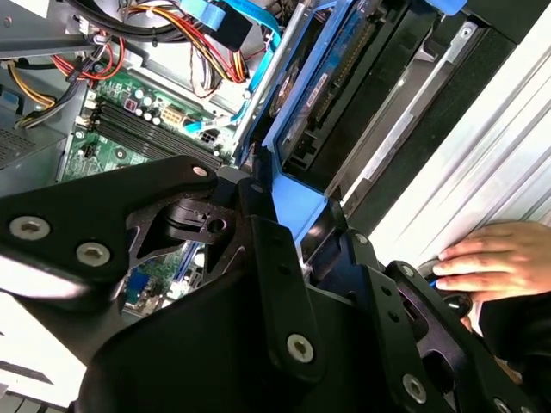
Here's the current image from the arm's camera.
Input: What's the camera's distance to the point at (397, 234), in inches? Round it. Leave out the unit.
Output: 16
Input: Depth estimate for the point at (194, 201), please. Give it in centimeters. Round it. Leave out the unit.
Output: 10
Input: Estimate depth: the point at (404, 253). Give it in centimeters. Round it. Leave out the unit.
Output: 43
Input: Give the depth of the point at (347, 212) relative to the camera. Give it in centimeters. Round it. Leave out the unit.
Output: 21
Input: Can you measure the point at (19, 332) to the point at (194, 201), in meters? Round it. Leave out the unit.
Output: 0.05
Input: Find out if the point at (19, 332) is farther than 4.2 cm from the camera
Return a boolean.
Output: True
